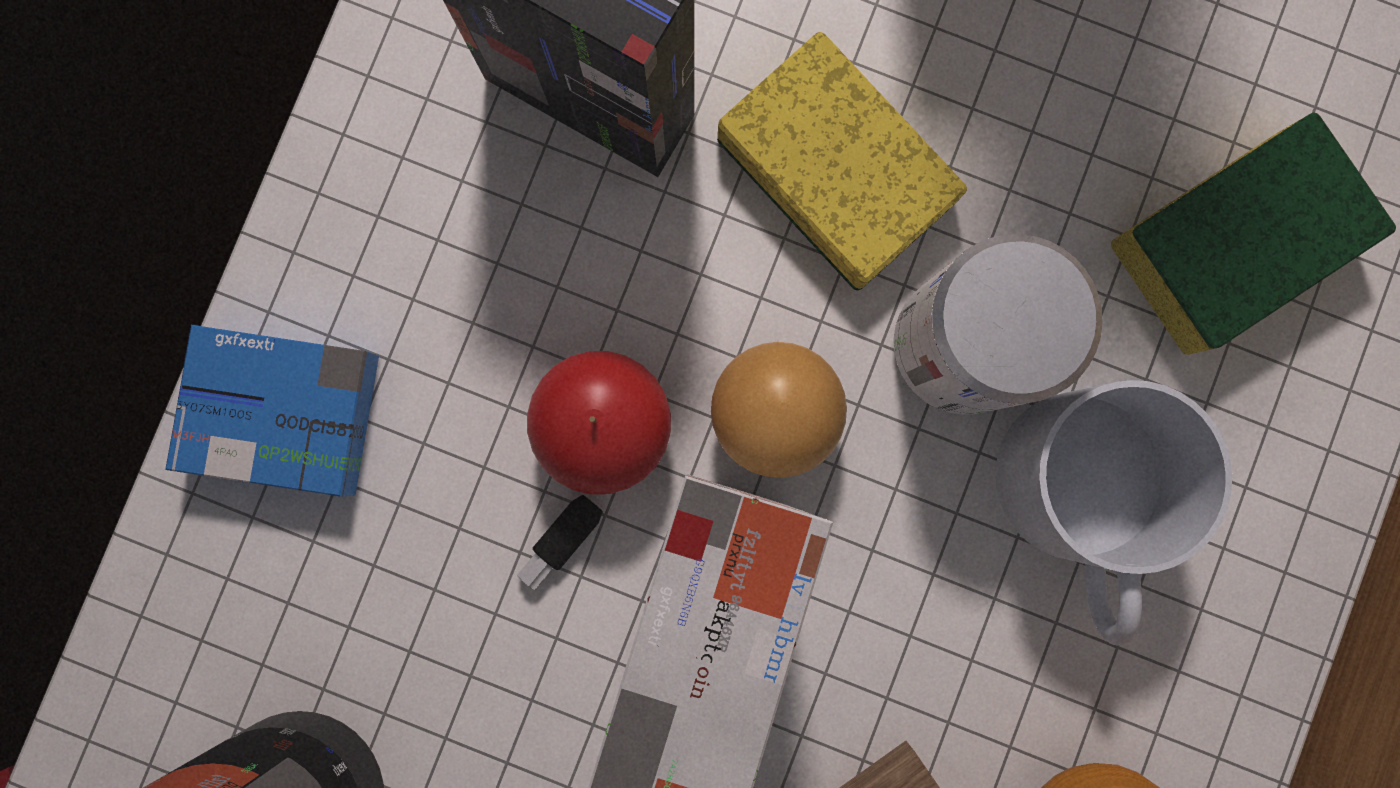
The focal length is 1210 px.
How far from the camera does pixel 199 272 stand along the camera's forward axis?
1.13 metres

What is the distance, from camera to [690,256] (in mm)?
632

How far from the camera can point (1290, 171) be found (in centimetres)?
59.7

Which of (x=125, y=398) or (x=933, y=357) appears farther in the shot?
(x=125, y=398)

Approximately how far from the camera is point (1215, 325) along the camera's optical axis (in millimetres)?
592

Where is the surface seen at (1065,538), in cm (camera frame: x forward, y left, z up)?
(54.4, -16.5, -6.5)

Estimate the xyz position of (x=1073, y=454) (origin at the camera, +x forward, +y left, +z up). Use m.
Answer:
(0.622, -0.193, -0.031)

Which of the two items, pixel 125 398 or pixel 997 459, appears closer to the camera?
pixel 997 459

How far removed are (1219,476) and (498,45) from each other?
1.261 feet

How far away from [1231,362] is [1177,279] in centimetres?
6.9

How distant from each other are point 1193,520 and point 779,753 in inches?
9.18

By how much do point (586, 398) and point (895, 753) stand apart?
0.24 metres

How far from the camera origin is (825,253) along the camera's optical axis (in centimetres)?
62.2

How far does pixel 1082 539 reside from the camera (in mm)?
619

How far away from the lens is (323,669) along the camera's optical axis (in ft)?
2.02

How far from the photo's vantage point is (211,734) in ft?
2.02
